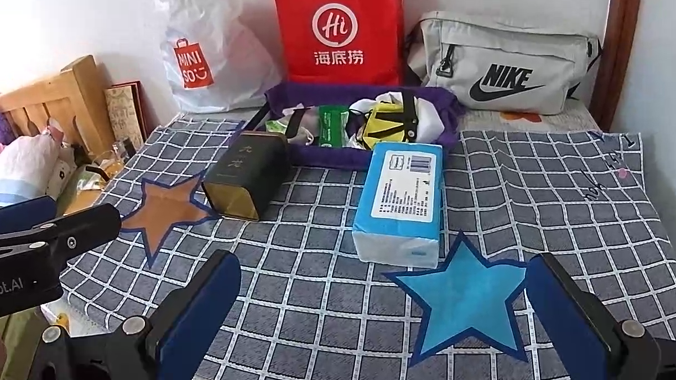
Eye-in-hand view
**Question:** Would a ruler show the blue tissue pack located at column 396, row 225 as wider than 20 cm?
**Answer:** No

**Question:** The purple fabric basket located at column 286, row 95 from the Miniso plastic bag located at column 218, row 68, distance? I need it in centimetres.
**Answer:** 15.2 cm

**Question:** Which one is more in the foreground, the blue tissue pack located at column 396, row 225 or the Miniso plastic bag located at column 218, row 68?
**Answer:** The blue tissue pack

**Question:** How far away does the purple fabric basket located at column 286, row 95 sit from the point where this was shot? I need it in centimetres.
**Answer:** 66.1 cm

